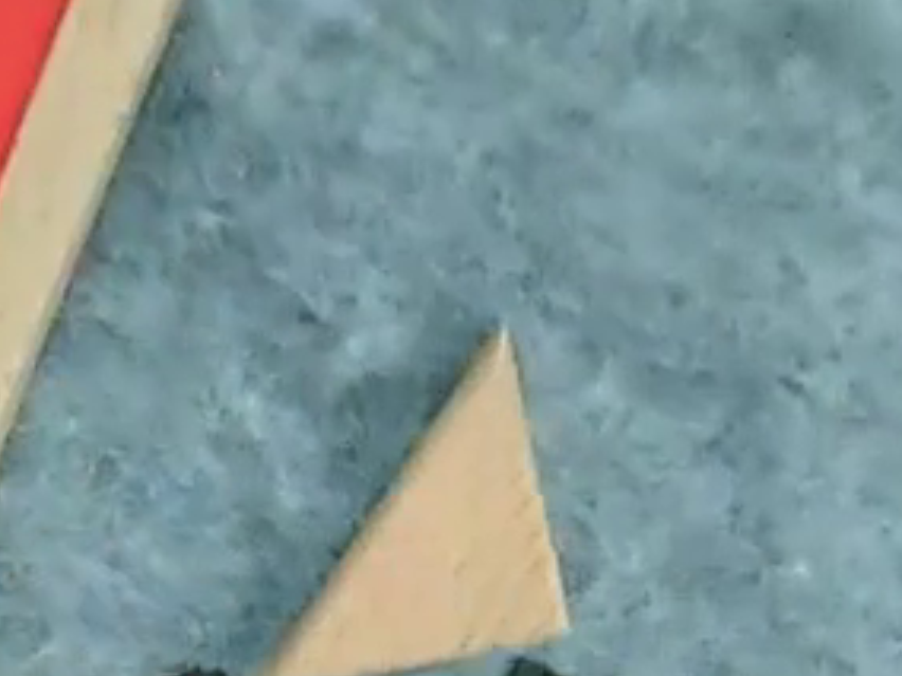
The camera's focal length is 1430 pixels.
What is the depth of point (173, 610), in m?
0.165
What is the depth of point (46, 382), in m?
0.160
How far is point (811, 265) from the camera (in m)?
0.157
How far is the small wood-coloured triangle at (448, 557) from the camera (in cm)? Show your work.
Physical size: about 2.4 cm
Opposite edges: (374, 507), (561, 633)
Size in the image = sqrt((561 - 374)^2 + (633 - 507)^2) = 225 px
Distance from the camera = focal length * physical size / size in the image = 1430 * 2.4 / 225 = 15.3 cm
